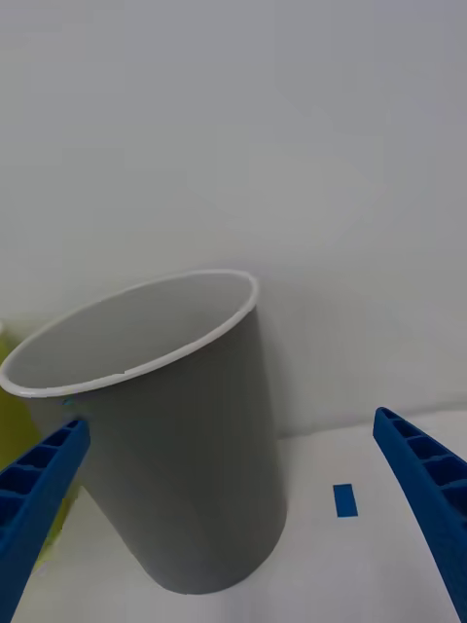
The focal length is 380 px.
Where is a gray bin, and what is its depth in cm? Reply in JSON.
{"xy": [185, 448], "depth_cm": 25.2}
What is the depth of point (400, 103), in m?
0.32
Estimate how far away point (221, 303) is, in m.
0.37
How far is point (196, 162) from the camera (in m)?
0.35
